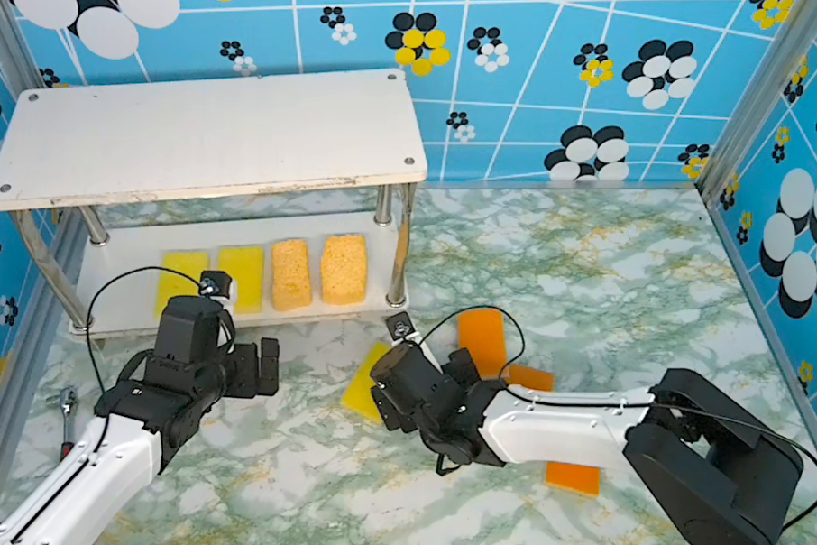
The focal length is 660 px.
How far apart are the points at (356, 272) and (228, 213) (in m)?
0.32
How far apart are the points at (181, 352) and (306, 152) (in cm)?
27.7
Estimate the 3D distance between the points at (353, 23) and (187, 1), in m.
0.25
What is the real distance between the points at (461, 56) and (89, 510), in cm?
84.8
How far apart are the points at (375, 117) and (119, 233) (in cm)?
48.8
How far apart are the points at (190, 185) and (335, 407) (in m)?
0.39
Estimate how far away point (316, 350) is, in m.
1.01
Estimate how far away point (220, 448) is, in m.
0.92
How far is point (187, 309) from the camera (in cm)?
66.3
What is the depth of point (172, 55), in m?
1.06
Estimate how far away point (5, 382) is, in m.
1.03
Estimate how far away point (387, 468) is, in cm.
89.9
